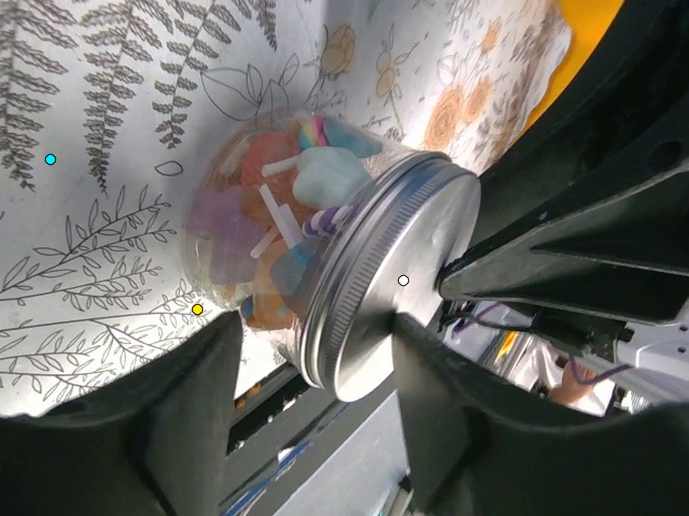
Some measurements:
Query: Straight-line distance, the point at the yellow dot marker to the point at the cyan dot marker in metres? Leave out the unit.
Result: 0.080
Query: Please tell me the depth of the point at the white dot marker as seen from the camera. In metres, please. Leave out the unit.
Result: 0.131
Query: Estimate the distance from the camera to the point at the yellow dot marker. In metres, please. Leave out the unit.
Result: 0.170
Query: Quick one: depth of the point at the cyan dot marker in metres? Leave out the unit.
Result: 0.103
